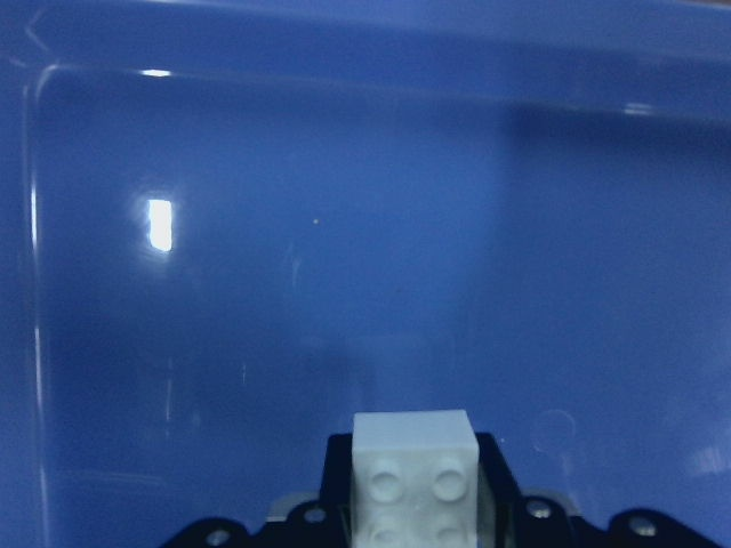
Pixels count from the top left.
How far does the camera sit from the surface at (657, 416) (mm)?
187 millimeters
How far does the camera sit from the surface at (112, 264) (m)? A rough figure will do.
0.16 meters
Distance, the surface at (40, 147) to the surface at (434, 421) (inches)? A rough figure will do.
5 inches
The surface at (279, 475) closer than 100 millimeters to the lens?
no
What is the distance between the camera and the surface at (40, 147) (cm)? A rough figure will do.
16 centimeters
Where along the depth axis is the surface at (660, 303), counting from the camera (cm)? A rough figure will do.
18 centimeters
